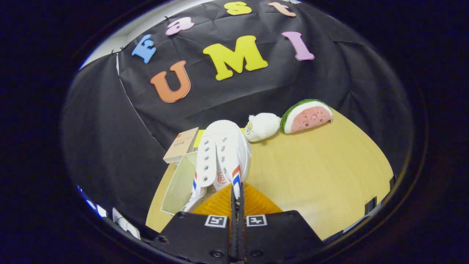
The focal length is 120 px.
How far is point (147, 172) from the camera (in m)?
0.696
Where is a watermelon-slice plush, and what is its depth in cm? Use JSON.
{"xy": [310, 113], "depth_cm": 47.3}
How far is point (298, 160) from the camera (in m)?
0.414
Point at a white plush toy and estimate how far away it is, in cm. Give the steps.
Pixel: (262, 125)
Edge pixels: (245, 127), (279, 127)
Size in pixels = 279 - 245 = 34 px
Physical size ≈ 17.1 cm
Depth = focal length · physical size / size in pixels = 120 · 17.1 / 34 = 60.4 cm
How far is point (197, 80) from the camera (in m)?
0.683
